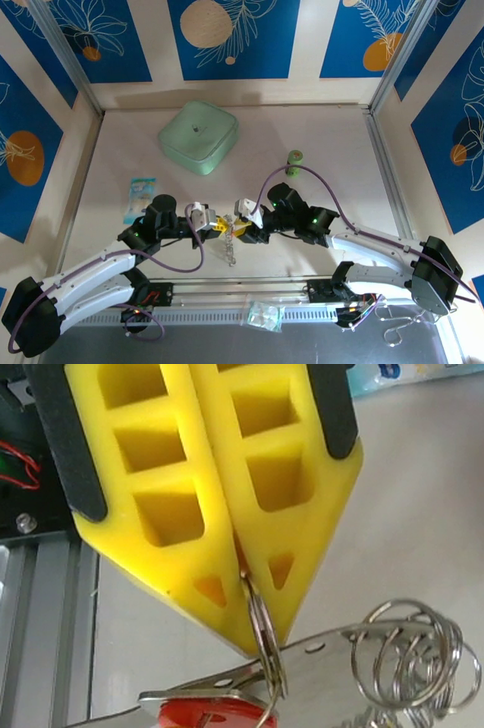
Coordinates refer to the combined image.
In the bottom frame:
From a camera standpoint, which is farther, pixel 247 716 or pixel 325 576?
pixel 325 576

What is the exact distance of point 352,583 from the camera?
293mm

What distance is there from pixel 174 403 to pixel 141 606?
228 mm

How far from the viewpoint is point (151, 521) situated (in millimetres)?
90

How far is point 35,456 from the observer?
0.356 m

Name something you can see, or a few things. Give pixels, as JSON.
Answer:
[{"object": "keyring", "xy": [416, 655]}, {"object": "flat silvery metal strip", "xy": [326, 664]}]

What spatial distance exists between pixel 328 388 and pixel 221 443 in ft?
0.069

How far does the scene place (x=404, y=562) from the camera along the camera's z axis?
29.8 cm

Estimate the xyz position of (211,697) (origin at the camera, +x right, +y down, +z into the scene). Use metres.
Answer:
(-0.006, 0.031, 0.099)

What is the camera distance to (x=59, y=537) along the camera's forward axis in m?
0.330

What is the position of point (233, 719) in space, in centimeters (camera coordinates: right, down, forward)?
(-0.2, 3.6, 10.0)

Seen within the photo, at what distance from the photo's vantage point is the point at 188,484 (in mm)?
85

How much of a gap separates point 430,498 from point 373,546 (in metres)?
0.057

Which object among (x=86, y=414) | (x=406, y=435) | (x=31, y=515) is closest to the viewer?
(x=86, y=414)

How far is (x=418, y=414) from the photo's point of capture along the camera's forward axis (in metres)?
0.374

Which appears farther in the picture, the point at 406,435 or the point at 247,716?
the point at 406,435

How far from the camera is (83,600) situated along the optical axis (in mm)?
304
